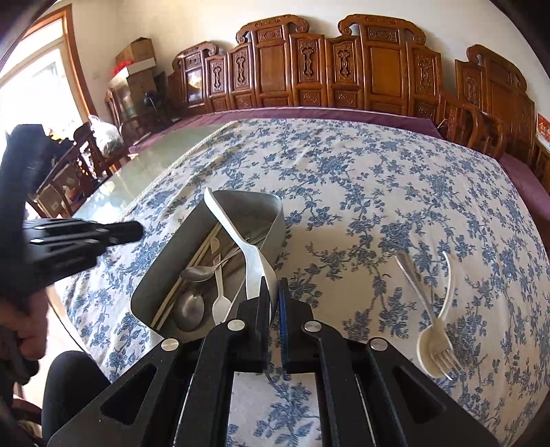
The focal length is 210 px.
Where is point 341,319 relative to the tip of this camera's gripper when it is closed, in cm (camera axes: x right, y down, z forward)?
(7.1, 5.5, 7.3)

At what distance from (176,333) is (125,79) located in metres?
2.045

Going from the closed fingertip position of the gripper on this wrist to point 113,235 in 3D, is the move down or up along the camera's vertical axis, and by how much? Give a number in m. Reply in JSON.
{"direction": "up", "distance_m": 0.034}

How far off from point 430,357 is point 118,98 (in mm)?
2300

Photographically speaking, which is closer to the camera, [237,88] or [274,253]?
[274,253]

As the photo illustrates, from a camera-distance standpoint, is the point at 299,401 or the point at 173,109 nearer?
the point at 299,401

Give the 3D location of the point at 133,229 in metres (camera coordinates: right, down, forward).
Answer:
(-0.131, -0.002, 0.167)

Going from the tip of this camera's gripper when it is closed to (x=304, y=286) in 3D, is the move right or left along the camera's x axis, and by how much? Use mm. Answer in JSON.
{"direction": "right", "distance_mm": 34}

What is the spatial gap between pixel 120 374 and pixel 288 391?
216 mm

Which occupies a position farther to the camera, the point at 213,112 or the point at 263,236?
the point at 213,112

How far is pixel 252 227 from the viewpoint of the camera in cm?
31.2

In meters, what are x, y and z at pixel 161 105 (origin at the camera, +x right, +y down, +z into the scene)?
(-0.991, -1.116, 1.431)

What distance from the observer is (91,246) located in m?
0.100

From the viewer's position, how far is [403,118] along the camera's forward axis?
86.5 centimetres

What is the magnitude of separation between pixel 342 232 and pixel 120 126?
185.2cm

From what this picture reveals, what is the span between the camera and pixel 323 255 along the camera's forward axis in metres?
0.262

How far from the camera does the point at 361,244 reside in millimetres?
263

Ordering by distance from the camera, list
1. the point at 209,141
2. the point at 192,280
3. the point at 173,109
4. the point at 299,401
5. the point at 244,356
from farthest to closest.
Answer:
the point at 173,109 → the point at 209,141 → the point at 192,280 → the point at 299,401 → the point at 244,356

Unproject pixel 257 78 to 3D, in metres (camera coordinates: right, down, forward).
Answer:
(-0.109, -1.042, 1.160)

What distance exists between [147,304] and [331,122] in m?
0.655

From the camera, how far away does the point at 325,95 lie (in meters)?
1.059

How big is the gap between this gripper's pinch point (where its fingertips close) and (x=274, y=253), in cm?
12.5

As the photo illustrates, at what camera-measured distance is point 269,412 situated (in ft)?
0.478

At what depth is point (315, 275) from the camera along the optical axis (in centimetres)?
24.4

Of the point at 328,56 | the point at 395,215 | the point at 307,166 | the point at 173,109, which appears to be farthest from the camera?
the point at 173,109

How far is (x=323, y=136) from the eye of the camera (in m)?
0.508

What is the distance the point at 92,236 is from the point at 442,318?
0.333m
